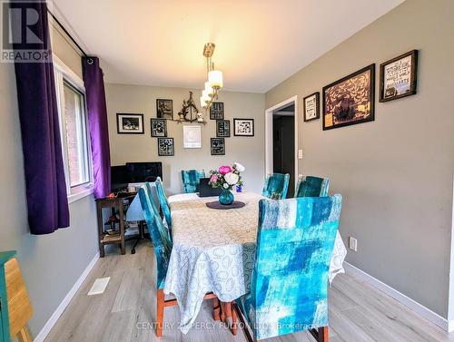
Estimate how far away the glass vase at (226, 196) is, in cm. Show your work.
Endpoints: (226, 188), (226, 205)
Physical span ≈ 15.5 cm
Span in the image = 205 - 188 = 17 px
Focal length ≈ 210 px
Depth = focal length · physical span / span in the image = 210 · 15.5 / 17 = 191.5 cm
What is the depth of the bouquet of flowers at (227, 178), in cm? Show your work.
Endpoints: (208, 182), (243, 182)
Physical span ≈ 30.7 cm
Span in the image = 243 - 208 = 35 px
Depth = focal length · physical span / span in the image = 210 · 30.7 / 35 = 184.2 cm
